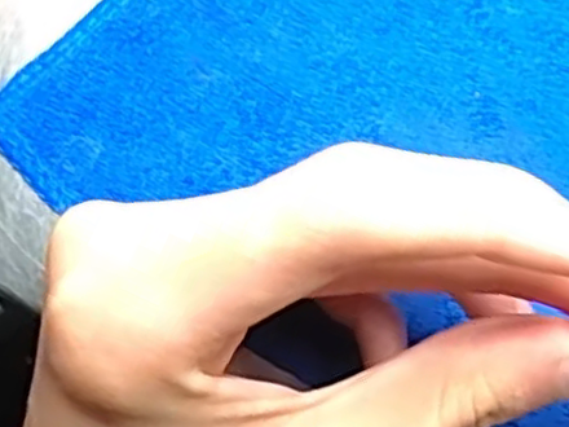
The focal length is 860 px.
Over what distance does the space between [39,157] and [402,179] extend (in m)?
0.122

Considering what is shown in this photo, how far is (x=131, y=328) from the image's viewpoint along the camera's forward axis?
13.7 cm

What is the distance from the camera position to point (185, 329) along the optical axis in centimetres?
13.6

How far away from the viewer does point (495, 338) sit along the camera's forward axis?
154mm

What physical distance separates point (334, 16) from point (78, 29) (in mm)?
68

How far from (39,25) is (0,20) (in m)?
0.011

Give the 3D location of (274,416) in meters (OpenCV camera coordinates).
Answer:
(-0.002, 0.036, 0.159)

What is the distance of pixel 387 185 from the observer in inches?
5.10

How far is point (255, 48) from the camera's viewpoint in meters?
0.225

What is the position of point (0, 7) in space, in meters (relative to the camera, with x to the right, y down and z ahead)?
(-0.076, -0.056, 0.229)

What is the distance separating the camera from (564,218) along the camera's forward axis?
135mm

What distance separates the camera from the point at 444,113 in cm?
22.2

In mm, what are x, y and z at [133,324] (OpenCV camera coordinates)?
(-23, 17, 137)

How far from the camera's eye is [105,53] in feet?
0.734

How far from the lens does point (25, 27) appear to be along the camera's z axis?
0.228m

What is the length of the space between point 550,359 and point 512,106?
90 millimetres
